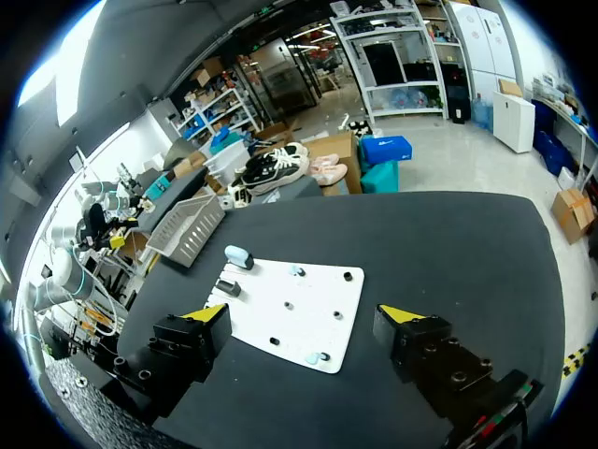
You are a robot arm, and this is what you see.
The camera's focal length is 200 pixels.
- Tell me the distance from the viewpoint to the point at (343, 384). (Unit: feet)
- About 0.6 feet
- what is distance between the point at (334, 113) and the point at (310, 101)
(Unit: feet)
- About 4.2 feet
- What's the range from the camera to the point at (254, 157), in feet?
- About 2.8 feet
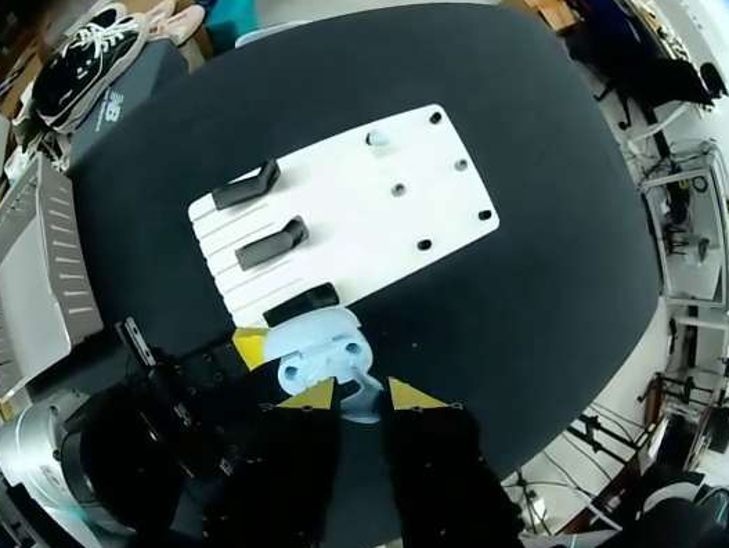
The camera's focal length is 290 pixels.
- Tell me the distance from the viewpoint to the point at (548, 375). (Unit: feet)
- About 1.1 feet
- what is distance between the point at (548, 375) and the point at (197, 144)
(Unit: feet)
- About 1.7 feet
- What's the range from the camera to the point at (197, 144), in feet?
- About 0.8 feet
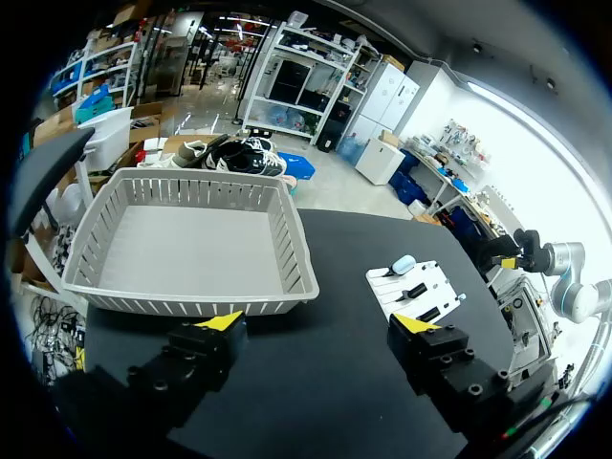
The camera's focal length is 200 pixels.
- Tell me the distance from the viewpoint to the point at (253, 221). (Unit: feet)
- About 1.2 feet
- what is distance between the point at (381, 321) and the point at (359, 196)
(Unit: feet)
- About 7.3 feet
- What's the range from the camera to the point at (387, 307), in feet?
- About 1.1 feet
